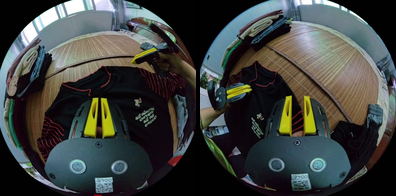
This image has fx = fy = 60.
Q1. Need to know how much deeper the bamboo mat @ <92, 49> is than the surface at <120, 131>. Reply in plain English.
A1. by 23.9 cm

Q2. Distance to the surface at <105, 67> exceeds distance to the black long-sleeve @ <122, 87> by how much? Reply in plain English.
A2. 3.0 cm farther.

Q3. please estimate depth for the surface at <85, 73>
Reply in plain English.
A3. 22.8 cm.

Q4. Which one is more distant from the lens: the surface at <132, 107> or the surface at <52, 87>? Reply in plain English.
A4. The surface at <52, 87> is the farther one.

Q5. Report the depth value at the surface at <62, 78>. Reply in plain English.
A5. Depth: 23.8 cm.

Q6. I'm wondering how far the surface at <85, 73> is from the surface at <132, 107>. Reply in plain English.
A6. Best guess: 22.2 cm.

